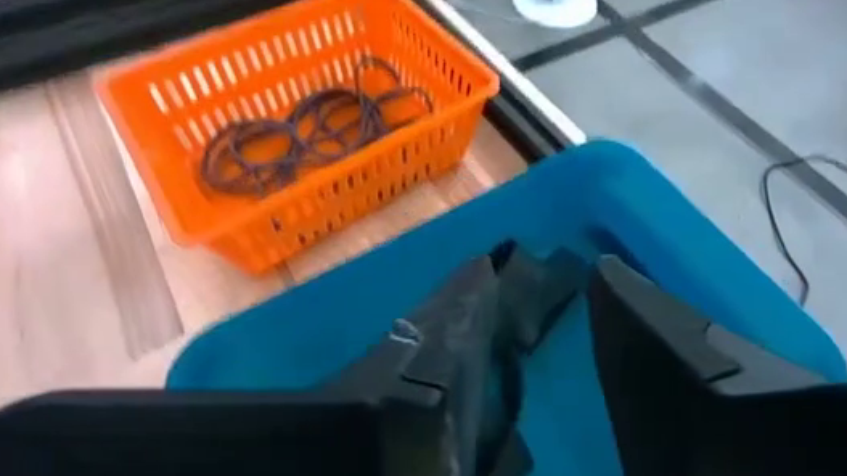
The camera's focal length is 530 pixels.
Is the width of the orange basket at (232,76) above 73 millimeters? True or false?
=> true
How far from the camera would you say the blue basket at (592,203) is (mm)?
=> 242 millimeters
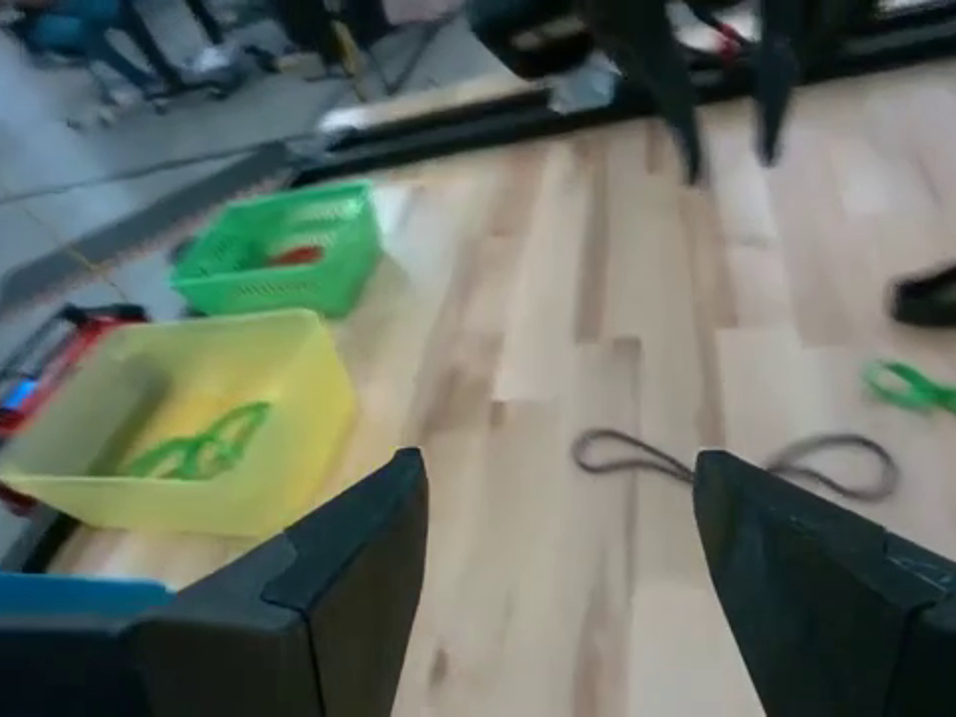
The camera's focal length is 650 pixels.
Is the width of the yellow basket at (166,375) above 460 millimeters? True or false?
=> false
How far from the camera would you say the green basket at (228,279) is (mm)?
=> 476 millimeters
